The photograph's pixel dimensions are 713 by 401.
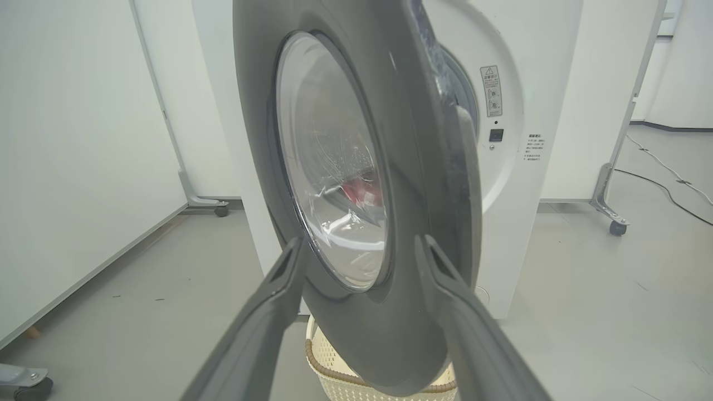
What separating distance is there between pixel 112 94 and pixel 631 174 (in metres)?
2.45

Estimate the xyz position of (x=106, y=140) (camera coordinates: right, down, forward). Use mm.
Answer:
(-804, -244, 833)

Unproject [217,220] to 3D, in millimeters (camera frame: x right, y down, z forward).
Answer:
(-634, 19, 1220)

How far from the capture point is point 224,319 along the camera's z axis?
70.9cm

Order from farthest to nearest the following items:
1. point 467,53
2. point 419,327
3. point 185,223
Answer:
1. point 185,223
2. point 467,53
3. point 419,327

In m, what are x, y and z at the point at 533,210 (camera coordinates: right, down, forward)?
(0.326, -0.011, 0.501)

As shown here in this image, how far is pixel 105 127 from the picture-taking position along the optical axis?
82.3 cm

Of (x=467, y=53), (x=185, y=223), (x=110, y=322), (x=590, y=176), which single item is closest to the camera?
(x=467, y=53)

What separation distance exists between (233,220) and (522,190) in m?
1.12

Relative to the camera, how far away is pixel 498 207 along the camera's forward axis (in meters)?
0.50

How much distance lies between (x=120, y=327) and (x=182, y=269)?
0.805 ft

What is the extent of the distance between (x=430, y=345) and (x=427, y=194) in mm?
100

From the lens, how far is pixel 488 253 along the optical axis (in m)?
0.55

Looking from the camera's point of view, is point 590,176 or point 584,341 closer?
point 584,341

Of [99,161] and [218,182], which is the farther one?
[218,182]

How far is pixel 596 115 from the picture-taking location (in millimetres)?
924

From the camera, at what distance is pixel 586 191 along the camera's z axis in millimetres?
1069

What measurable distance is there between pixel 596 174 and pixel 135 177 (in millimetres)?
1725

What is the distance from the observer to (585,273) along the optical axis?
80.9 centimetres

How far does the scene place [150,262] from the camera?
95.8cm

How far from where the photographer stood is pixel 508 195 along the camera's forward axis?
0.49 meters

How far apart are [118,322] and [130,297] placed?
0.10 metres

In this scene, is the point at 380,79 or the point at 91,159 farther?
the point at 91,159
